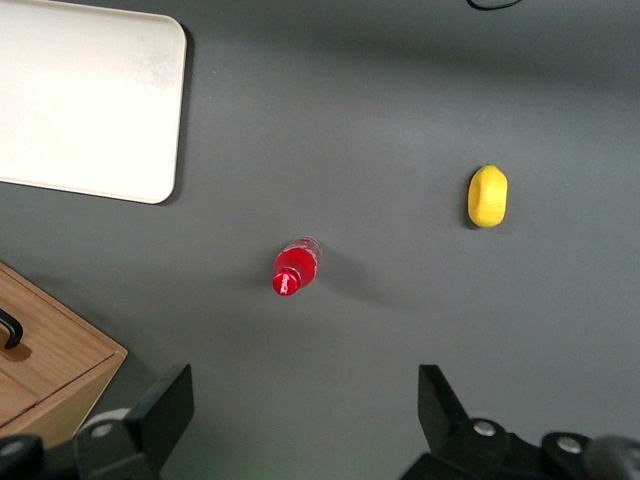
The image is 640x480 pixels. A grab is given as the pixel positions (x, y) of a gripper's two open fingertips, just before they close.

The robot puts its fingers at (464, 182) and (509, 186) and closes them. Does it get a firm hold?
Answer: Yes

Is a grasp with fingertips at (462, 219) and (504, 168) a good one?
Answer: Yes

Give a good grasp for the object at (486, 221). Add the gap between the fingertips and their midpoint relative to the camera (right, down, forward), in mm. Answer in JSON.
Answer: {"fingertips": [[457, 199], [512, 196]], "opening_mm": 77, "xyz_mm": [225, -60, 540]}

